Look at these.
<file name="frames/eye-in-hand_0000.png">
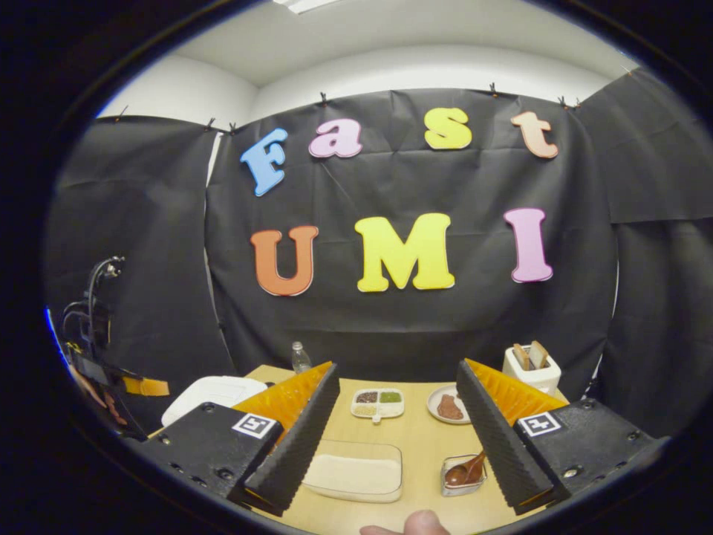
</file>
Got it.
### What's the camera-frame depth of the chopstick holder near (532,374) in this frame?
roughly 41.2 cm

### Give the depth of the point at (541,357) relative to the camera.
roughly 45.2 cm

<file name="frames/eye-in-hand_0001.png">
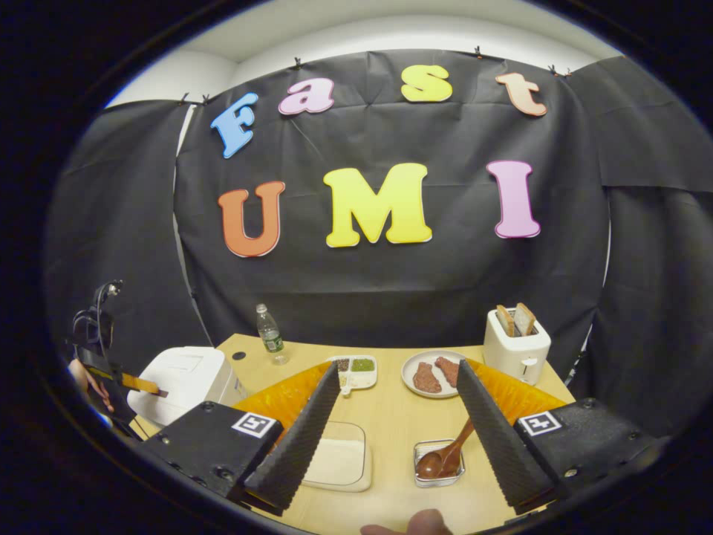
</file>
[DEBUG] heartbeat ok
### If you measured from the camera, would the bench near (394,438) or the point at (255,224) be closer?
the bench near (394,438)

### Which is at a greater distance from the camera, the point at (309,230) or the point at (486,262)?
the point at (309,230)

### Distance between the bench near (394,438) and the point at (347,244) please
roughly 68.4 cm

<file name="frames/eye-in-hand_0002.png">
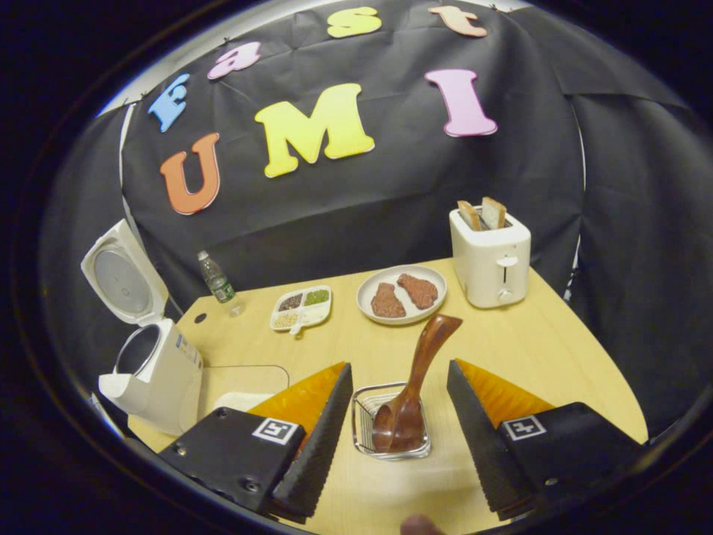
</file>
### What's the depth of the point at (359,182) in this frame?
roughly 67.1 cm

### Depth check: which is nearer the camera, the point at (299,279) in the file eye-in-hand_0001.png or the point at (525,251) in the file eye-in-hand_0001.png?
the point at (525,251) in the file eye-in-hand_0001.png

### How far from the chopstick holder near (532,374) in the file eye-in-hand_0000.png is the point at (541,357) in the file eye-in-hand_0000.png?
roughly 7.8 cm

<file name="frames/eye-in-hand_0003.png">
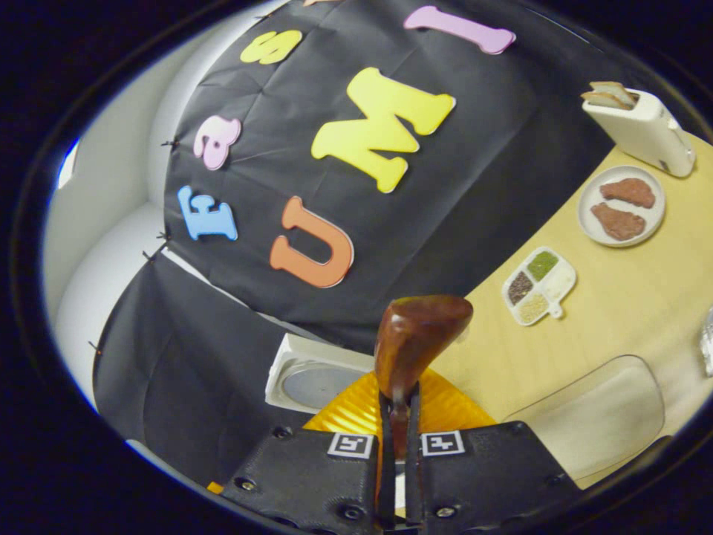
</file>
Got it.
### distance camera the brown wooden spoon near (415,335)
roughly 7.8 cm

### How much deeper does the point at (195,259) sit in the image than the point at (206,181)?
roughly 20.9 cm

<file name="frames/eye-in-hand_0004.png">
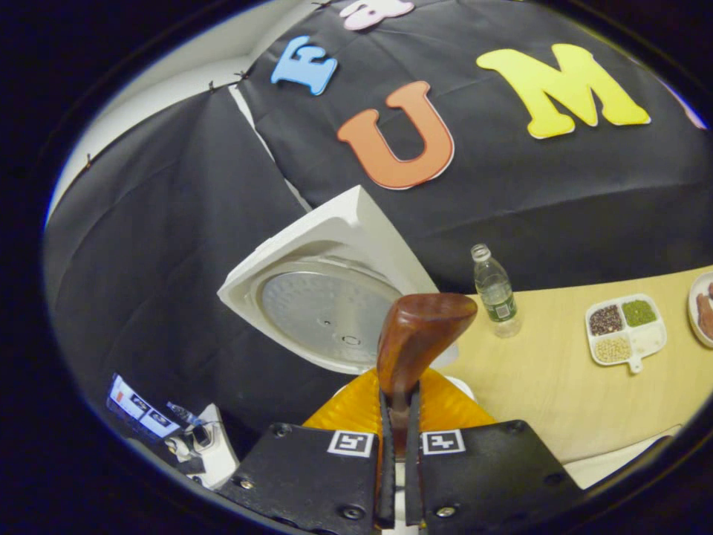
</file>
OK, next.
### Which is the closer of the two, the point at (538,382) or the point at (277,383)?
the point at (538,382)

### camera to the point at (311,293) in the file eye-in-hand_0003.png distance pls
roughly 90.0 cm

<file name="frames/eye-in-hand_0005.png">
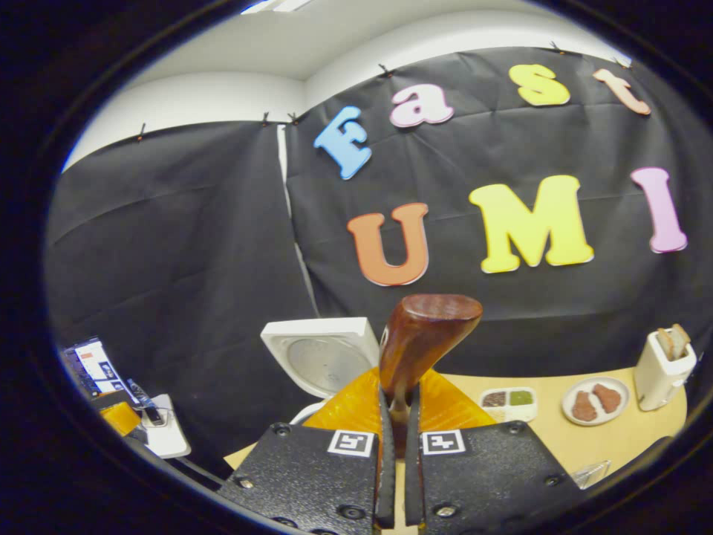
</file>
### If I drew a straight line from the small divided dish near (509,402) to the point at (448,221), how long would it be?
roughly 66.6 cm

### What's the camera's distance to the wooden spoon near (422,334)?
roughly 7.7 cm

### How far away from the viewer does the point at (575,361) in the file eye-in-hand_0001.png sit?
roughly 65.9 cm

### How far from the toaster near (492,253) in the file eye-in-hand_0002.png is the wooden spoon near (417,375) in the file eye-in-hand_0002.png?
roughly 26.3 cm

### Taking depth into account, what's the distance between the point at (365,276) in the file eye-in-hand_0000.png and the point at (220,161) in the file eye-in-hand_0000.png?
roughly 105.2 cm

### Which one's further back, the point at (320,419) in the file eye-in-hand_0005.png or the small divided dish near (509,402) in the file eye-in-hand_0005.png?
the small divided dish near (509,402) in the file eye-in-hand_0005.png

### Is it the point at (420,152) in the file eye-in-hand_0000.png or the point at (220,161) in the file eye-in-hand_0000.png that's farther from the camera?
the point at (220,161) in the file eye-in-hand_0000.png

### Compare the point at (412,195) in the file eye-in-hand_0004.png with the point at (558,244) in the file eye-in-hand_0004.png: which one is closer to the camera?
the point at (558,244) in the file eye-in-hand_0004.png

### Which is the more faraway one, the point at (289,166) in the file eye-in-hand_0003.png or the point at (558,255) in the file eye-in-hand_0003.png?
the point at (289,166) in the file eye-in-hand_0003.png

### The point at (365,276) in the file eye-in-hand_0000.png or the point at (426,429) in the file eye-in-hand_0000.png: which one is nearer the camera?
the point at (426,429) in the file eye-in-hand_0000.png

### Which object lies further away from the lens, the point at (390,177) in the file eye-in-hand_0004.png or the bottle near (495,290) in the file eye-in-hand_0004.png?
the point at (390,177) in the file eye-in-hand_0004.png

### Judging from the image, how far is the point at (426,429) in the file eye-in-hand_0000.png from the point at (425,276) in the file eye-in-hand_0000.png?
roughly 59.3 cm

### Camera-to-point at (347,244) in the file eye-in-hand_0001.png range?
roughly 82.9 cm

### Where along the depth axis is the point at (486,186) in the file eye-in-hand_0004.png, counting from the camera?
roughly 47.2 cm

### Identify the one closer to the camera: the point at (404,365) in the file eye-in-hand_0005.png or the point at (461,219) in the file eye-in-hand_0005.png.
the point at (404,365) in the file eye-in-hand_0005.png

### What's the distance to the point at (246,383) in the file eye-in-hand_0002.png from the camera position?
roughly 38.9 cm

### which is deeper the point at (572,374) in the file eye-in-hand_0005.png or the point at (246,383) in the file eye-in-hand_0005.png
the point at (246,383) in the file eye-in-hand_0005.png

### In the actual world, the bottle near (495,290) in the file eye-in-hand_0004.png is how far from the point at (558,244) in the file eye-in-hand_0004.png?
roughly 26.6 cm

